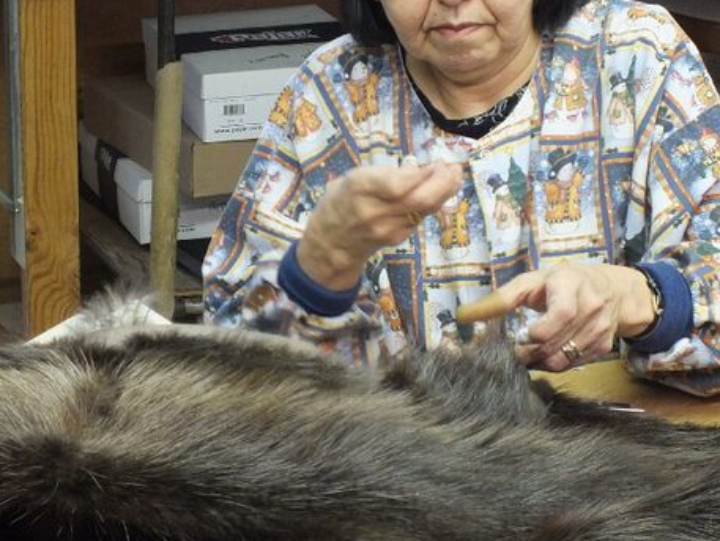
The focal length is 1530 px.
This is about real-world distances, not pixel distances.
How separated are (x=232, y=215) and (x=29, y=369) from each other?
60cm

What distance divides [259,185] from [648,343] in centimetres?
46

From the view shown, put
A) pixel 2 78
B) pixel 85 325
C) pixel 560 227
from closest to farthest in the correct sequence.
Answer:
pixel 85 325, pixel 560 227, pixel 2 78

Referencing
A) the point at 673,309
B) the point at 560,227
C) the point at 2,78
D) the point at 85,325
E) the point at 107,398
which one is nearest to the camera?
the point at 107,398

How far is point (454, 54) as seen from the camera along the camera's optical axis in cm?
149

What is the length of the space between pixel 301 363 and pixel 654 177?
582 millimetres

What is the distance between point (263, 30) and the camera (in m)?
3.19

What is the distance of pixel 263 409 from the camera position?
36.8 inches

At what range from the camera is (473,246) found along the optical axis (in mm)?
1585

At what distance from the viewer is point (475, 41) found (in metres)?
1.48

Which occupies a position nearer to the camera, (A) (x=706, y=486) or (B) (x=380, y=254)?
(A) (x=706, y=486)

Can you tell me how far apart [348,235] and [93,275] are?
86.6 inches

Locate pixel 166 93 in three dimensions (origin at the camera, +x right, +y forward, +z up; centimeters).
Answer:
(-35, 276, 32)

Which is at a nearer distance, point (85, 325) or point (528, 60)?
point (85, 325)

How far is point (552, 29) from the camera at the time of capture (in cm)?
157

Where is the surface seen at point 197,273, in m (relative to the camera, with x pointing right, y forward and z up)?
(-0.33, 3.11, -0.01)

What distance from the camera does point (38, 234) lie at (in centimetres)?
273

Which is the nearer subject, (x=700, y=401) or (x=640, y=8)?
(x=700, y=401)

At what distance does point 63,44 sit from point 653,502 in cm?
191

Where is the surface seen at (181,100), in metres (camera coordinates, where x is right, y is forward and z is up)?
(-0.34, 2.92, 0.32)

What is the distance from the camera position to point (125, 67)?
3.50 metres

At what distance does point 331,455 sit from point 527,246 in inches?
28.0

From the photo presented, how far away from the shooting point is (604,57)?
1.56m
